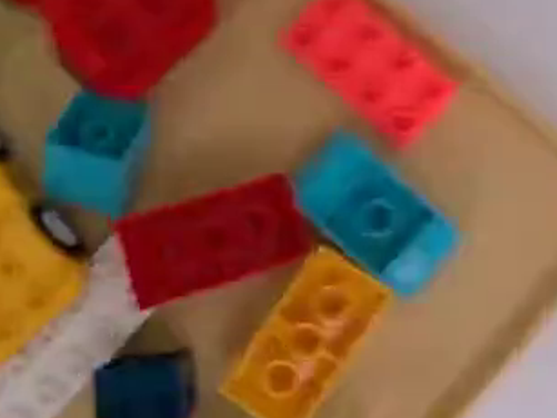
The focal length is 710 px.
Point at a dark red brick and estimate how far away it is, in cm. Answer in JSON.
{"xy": [213, 244], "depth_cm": 25.2}
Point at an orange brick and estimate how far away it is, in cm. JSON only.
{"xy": [309, 338], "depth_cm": 25.6}
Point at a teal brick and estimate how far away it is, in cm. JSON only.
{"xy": [376, 209], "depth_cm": 25.8}
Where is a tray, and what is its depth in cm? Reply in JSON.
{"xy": [517, 171], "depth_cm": 27.5}
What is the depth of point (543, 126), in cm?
27.1
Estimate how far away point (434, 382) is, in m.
0.273
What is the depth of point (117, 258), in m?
0.273
